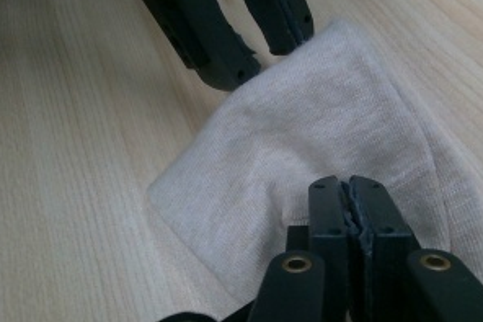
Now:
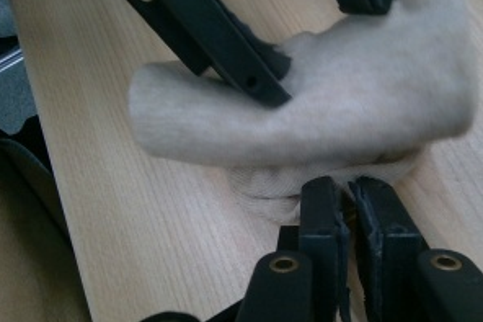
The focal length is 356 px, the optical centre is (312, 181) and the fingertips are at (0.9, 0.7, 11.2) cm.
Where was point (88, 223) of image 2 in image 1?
[13, 268]
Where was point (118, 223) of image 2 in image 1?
[46, 270]
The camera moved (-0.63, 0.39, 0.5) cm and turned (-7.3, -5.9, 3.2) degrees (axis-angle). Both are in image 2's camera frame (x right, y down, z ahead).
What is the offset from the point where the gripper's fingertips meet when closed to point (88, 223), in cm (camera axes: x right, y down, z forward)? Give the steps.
In image 1: (13, 268)
Lens distortion: small
Without the rotation = (13, 268) rotated by (7.3, 5.9, -3.2) degrees = (80, 230)
Shift in x = 80 - 88 = -8 px, too small to triangulate
Depth ≈ 13.2 cm
Right of the camera = (x - centre x) × depth / focal length = (88 - 312) × 13.2 / 356 = -8.3 cm
Down from the camera = (y - centre y) × depth / focal length = (223 - 181) × 13.2 / 356 = 1.6 cm
Offset = (right, down, depth) - fingertips = (-8.3, 1.6, 13.2) - (0.9, 0.7, 11.2) = (-9.2, 0.9, 2.0) cm
Between the fingers? no
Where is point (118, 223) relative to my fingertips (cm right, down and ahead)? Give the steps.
In image 1: (46, 270)
Lens distortion: small
Without the rotation = (46, 270) rotated by (7.3, 5.9, -3.2) degrees = (108, 231)
Shift in x = 108 - 118 = -10 px
Pixels from centre = 108 - 312 = -204 px
Depth = (focal length × move right - pixels from centre × move ahead) / shift = (356 × (-0.63) - (-204) × 0.5) / (-10) = (-224.28 - (-102)) / (-10) = -122.28 / (-10) = 12.2 cm
Right of the camera = (x - centre x) × depth / focal length = (118 - 312) × 12.2 / 356 = -6.6 cm
Down from the camera = (y - centre y) × depth / focal length = (223 - 181) × 12.2 / 356 = 1.4 cm
Offset = (right, down, depth) - fingertips = (-6.6, 1.4, 12.2) - (0.9, 0.7, 11.2) = (-7.5, 0.7, 1.0) cm
Between the fingers? no
